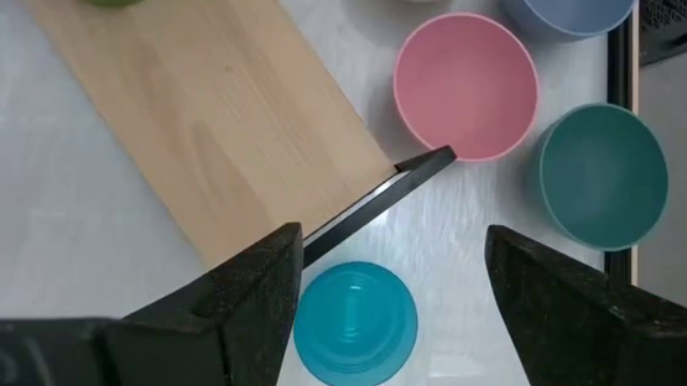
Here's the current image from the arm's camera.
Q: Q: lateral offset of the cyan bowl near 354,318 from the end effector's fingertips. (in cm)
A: 1.4 cm left
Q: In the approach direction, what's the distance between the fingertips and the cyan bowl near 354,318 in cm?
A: about 24.9 cm
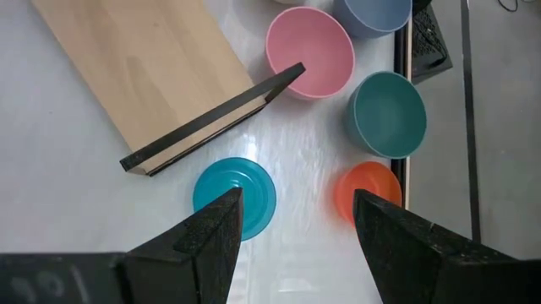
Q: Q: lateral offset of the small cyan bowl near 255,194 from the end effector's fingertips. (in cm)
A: 3.9 cm left
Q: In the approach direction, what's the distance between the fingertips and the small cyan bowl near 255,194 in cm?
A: about 29.4 cm
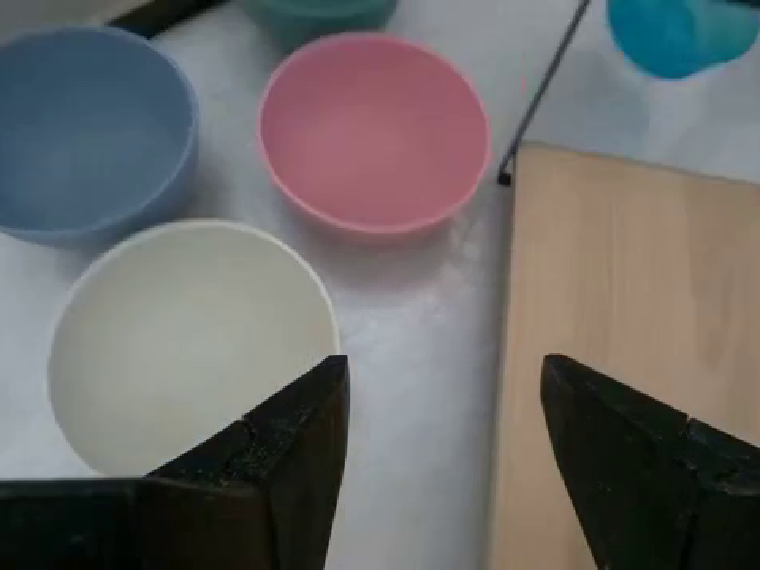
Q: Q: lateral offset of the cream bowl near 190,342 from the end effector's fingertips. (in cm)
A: 15.2 cm left
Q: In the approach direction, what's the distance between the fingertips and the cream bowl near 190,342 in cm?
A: about 21.3 cm
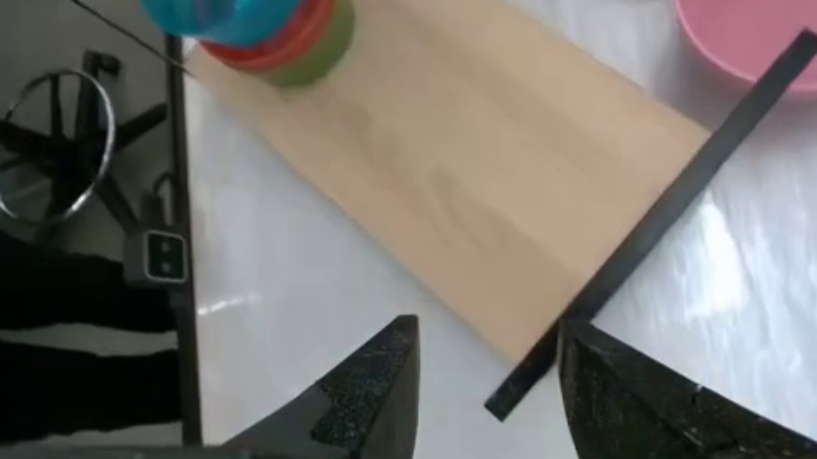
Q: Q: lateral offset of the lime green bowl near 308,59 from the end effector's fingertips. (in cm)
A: 10.9 cm left
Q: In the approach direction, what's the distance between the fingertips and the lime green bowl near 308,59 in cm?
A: about 33.4 cm
